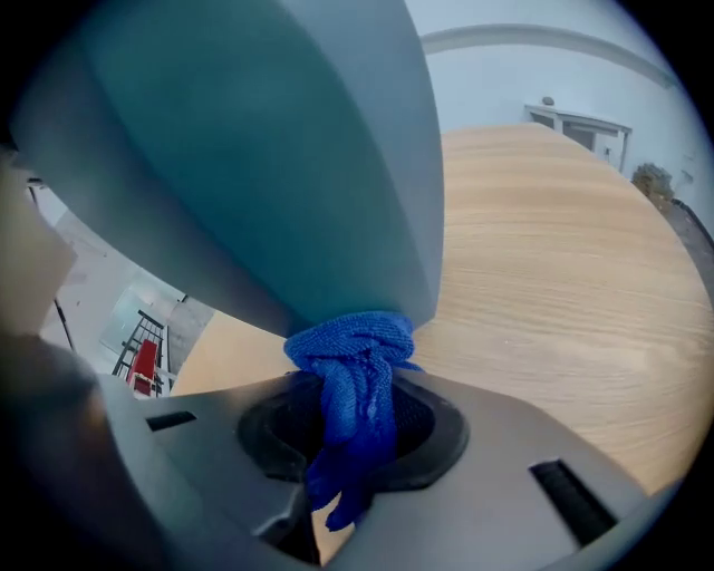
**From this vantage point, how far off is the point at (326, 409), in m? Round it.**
0.07

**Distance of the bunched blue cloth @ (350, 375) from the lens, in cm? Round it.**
8

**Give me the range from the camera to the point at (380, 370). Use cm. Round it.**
8

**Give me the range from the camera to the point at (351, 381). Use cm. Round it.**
8

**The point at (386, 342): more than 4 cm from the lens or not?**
yep

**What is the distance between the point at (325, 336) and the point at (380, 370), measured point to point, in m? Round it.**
0.04

